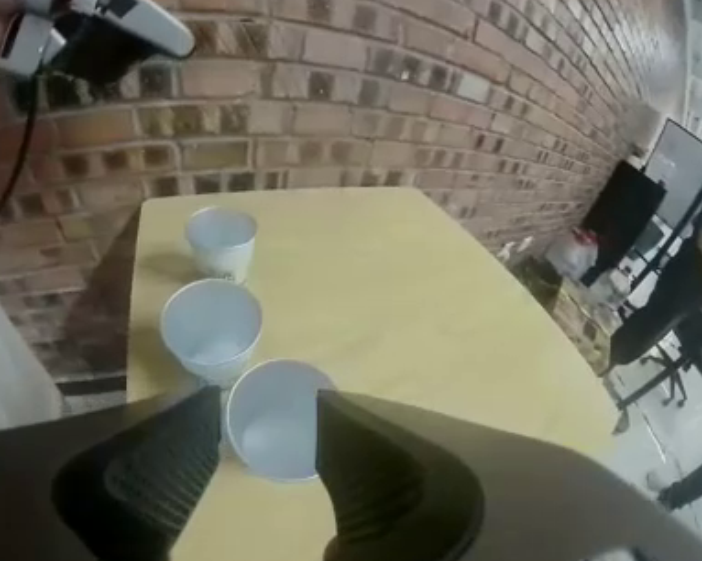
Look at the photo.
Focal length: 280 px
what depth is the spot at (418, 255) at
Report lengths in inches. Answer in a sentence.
Its depth is about 18.6 in.
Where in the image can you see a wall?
(288, 19)
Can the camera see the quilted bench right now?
No.
